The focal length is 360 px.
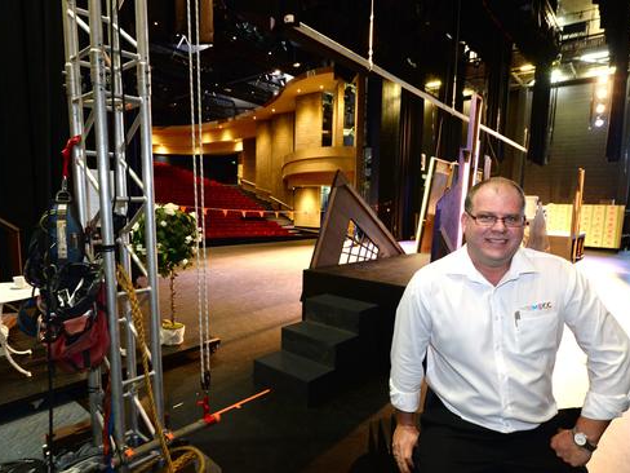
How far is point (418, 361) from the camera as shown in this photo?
1363mm

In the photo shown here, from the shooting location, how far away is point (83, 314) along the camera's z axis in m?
1.39

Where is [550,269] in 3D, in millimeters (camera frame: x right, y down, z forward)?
(851, 118, 1270)

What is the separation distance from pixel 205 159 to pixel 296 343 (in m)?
22.0

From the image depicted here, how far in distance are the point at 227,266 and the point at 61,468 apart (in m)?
6.01

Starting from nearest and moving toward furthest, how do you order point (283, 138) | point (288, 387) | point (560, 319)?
1. point (560, 319)
2. point (288, 387)
3. point (283, 138)

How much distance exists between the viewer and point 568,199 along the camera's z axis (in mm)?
12076

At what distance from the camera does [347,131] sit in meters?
15.4

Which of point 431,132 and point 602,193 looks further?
point 431,132

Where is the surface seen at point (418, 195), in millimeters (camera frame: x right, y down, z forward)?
(3424, -1336, 11662)

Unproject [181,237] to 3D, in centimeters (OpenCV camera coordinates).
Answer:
(-108, 0, 295)

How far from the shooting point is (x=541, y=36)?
7.09 m

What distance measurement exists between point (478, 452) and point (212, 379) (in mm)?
2140

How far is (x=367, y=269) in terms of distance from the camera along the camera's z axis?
378cm

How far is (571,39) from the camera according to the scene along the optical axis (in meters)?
10.1

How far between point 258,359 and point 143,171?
5.48 feet

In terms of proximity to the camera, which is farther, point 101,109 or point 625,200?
point 625,200

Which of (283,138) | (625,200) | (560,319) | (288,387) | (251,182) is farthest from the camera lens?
(251,182)

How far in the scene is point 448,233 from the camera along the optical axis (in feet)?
11.5

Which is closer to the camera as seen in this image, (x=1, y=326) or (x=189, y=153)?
(x=1, y=326)

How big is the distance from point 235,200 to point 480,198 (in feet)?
47.7

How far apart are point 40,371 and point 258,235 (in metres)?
10.0

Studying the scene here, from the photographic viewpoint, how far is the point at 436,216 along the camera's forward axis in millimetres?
3525
